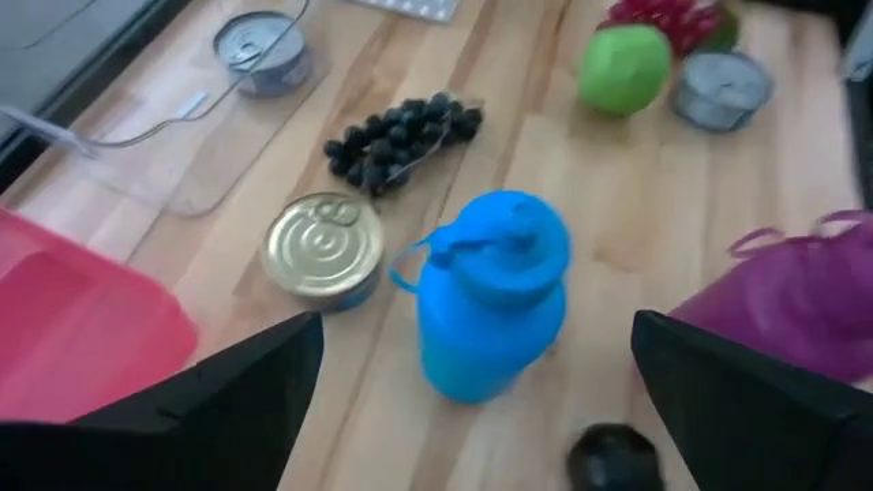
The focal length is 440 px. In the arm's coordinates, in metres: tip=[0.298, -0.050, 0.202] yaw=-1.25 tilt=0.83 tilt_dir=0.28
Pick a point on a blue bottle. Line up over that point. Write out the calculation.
Blue bottle: pixel (489, 291)
Where the gripper would land: (441, 424)
Gap right in the picture ≈ 0.012 m
Gap up in the picture ≈ 0.035 m
Picture right, in the arm's axes = (cos(yaw), sin(yaw)) = (cos(-1.25), sin(-1.25)) = (0.315, -0.949)
Picture up, in the arm's axes = (-sin(yaw), cos(yaw)) = (0.949, 0.315)
Move = gap right × picture right + gap up × picture up = 0.012 × (0.315, -0.949) + 0.035 × (0.949, 0.315) = (0.037, 0.000) m
Goal = tip + move = (0.298, -0.050) + (0.037, 0.000) = (0.335, -0.050) m
Length of the move = √(0.037² + 0.000²) = 0.037 m
Lined up before moving (within 0.02 m)? 0.037 ≥ 0.02, so no
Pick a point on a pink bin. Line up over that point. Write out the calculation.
Pink bin: pixel (98, 333)
Where the gripper would land: (441, 424)
Gap right in the picture ≈ -0.254 m
Gap up in the picture ≈ 0.060 m
Picture right, in the arm's axes = (cos(yaw), sin(yaw)) = (cos(-1.25), sin(-1.25)) = (0.315, -0.949)
Picture up, in the arm's axes = (-sin(yaw), cos(yaw)) = (0.949, 0.315)
Move = gap right × picture right + gap up × picture up = -0.254 × (0.315, -0.949) + 0.060 × (0.949, 0.315) = (-0.023, 0.260) m
Goal = tip + move = (0.298, -0.050) + (-0.023, 0.260) = (0.275, 0.210) m
Length of the move = √((-0.023)² + 0.260²) = 0.261 m
Lined up before moving (within 0.02 m)? 0.261 ≥ 0.02, so no
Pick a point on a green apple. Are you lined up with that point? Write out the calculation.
Green apple: pixel (622, 75)
Where the gripper would land: (441, 424)
Gap right in the picture ≈ 0.158 m
Gap up in the picture ≈ 0.284 m
Picture right, in the arm's axes = (cos(yaw), sin(yaw)) = (cos(-1.25), sin(-1.25)) = (0.315, -0.949)
Picture up, in the arm's axes = (-sin(yaw), cos(yaw)) = (0.949, 0.315)
Move = gap right × picture right + gap up × picture up = 0.158 × (0.315, -0.949) + 0.284 × (0.949, 0.315) = (0.319, -0.060) m
Goal = tip + move = (0.298, -0.050) + (0.319, -0.060) = (0.617, -0.110) m
Length of the move = √(0.319² + (-0.060)²) = 0.325 m
Lined up (within 0.02 m)? 0.325 ≥ 0.02, so no
